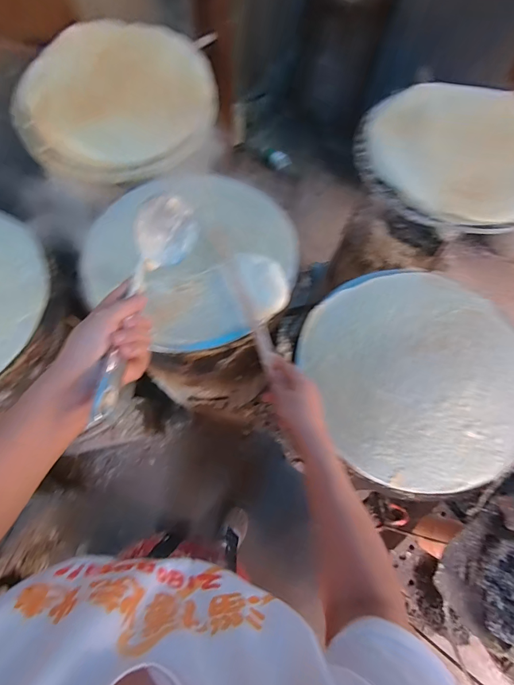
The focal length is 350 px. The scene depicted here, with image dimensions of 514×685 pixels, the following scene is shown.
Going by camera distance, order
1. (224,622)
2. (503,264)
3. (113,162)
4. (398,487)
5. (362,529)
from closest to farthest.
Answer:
(224,622)
(362,529)
(398,487)
(113,162)
(503,264)

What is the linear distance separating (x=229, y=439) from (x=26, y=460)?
42.87 inches

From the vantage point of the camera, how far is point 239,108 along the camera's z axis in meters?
1.81

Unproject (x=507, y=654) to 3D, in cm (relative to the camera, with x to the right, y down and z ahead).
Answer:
(38.5, 48.4, 52.1)

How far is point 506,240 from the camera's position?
66.32 inches

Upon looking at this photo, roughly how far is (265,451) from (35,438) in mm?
1083

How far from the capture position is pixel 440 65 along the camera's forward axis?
1393 millimetres

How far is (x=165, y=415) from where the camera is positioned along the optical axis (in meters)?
1.32

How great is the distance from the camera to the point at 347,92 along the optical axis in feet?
5.73

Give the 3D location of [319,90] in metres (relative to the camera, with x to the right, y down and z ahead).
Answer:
(0.283, -1.164, 1.766)

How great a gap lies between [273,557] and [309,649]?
106.6cm

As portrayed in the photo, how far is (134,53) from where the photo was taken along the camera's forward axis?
746 mm

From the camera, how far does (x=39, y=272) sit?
59.2 centimetres

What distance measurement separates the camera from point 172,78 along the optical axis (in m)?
0.75

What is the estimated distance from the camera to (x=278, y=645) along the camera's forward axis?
0.24 m

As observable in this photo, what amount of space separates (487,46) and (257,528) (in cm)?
182.2

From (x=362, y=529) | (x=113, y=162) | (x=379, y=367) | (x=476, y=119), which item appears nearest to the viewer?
(x=362, y=529)

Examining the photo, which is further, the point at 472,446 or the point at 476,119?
the point at 476,119

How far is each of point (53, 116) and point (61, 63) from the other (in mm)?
101

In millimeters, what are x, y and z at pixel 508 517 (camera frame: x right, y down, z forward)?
(426, 302, 596)

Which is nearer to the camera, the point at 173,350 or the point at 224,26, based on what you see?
the point at 173,350

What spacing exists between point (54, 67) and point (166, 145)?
26.1 centimetres

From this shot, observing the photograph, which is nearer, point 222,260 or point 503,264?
point 222,260
